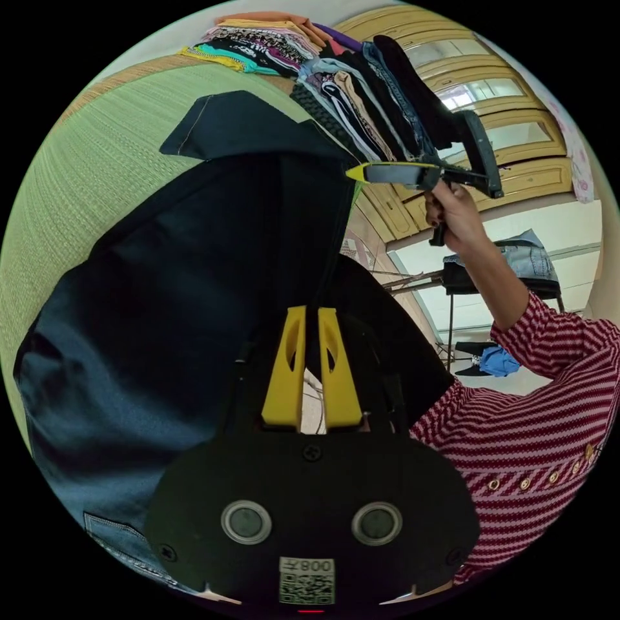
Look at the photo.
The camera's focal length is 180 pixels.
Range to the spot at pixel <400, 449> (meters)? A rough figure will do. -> 0.05 metres
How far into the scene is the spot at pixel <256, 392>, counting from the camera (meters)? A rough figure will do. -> 0.07 metres
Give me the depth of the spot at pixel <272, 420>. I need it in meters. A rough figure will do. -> 0.06 metres
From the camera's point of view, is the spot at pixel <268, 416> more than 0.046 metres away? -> yes
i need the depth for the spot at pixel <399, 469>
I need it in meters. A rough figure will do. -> 0.04 metres
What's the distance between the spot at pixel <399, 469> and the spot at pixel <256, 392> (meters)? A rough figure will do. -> 0.06 metres
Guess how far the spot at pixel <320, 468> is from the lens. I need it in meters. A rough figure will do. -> 0.04 metres
